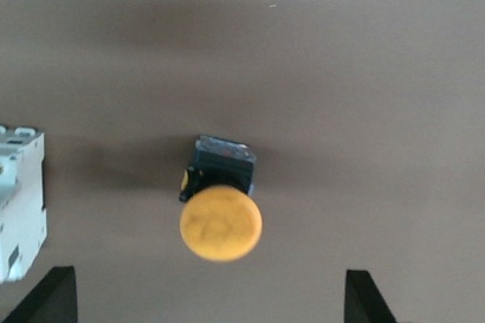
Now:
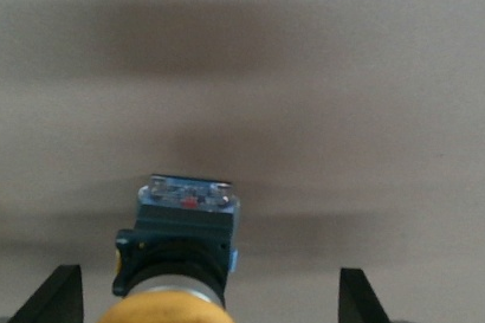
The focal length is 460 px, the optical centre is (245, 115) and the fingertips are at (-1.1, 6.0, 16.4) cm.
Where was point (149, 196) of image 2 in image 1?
[202, 146]
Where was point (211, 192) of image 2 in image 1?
[238, 149]
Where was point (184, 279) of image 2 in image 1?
[232, 186]
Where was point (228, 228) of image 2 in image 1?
[250, 169]
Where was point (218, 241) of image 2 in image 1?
[244, 175]
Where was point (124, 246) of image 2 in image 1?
[191, 171]
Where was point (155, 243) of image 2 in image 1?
[208, 172]
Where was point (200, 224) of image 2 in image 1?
[234, 164]
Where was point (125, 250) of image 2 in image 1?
[191, 174]
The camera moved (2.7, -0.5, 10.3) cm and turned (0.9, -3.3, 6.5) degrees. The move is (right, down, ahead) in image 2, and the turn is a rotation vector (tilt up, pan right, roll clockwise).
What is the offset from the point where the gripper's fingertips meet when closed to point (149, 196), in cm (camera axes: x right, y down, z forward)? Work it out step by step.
Match in image 1: (202, 146)
Lens distortion: small
Without the rotation = (202, 146) rotated by (-0.9, 3.3, -6.5) degrees = (233, 156)
Shift in x = 233 - 149 = 84 px
Pixels from centre = 233 - 245 = -12 px
Depth = (focal length * move right - pixels from centre * move ahead) / shift = (460 * 2.7 - (-12) * 10.3) / 84 = (1242 - (-123.6)) / 84 = 1365.6 / 84 = 16.3 cm
Right of the camera = (x - centre x) * depth / focal length = (149 - 245) * 16.3 / 460 = -3.4 cm
Down from the camera = (y - centre y) * depth / focal length = (196 - 115) * 16.3 / 460 = 2.9 cm
From the fingertips = (right, down, depth) - fingertips = (-3.4, 2.9, 16.3) - (-1.1, 6.0, 16.4) = (-2.3, -3.1, -0.1) cm
Would closing now pinch that exact spot? no
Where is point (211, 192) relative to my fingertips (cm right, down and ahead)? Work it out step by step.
Match in image 1: (238, 149)
Lens distortion: small
Without the rotation = (238, 149) rotated by (-0.9, 3.3, -6.5) degrees = (269, 155)
Shift in x = 269 - 211 = 58 px
Pixels from centre = 269 - 245 = 24 px
Depth = (focal length * move right - pixels from centre * move ahead) / shift = (460 * 2.7 - 24 * 10.3) / 58 = (1242 - 247.2) / 58 = 994.8 / 58 = 17.2 cm
Right of the camera = (x - centre x) * depth / focal length = (211 - 245) * 17.2 / 460 = -1.3 cm
Down from the camera = (y - centre y) * depth / focal length = (192 - 115) * 17.2 / 460 = 2.9 cm
From the fingertips = (right, down, depth) - fingertips = (-1.3, 2.9, 17.2) - (-1.1, 6.0, 16.4) = (-0.2, -3.1, 0.8) cm
Would closing now pinch that exact spot? no
